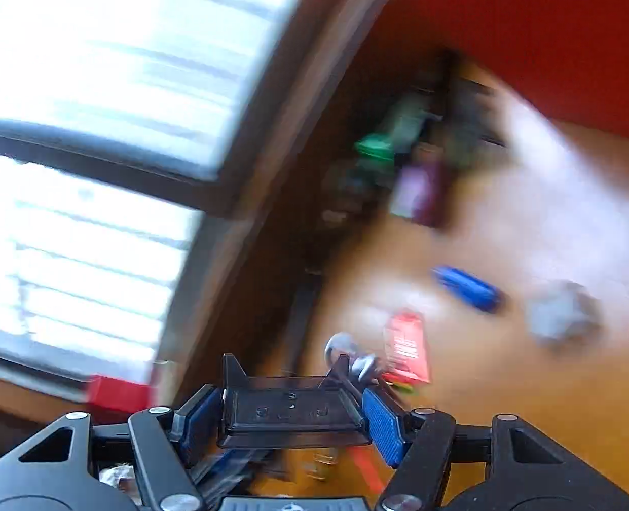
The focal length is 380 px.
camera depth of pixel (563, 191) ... 7 inches.
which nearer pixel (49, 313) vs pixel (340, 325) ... Pixel (340, 325).
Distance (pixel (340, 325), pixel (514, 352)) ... 8 inches.
